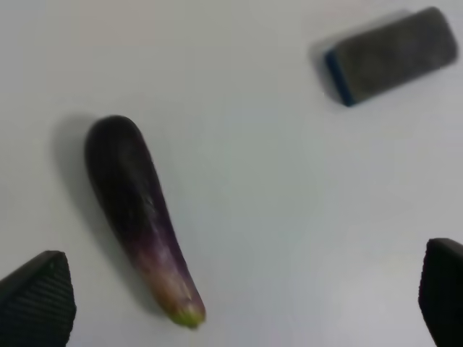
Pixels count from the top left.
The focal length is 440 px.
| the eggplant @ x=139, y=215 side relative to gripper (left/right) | Left |
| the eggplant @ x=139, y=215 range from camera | 28.2 cm |
